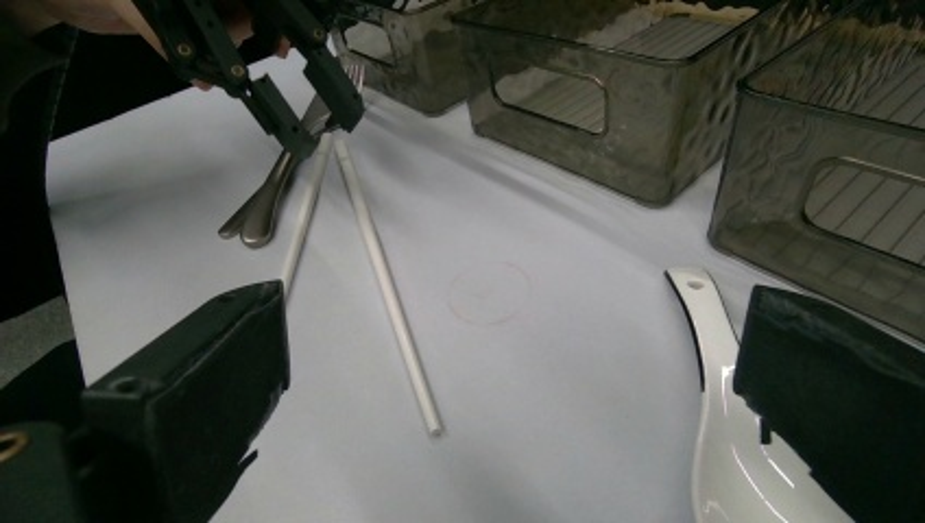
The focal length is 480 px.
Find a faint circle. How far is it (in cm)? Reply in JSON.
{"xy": [489, 290], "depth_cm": 22.5}
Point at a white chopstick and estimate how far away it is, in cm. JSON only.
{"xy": [367, 227], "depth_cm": 27.5}
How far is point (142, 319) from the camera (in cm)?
25.5
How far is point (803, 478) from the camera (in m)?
0.14
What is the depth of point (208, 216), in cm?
31.9
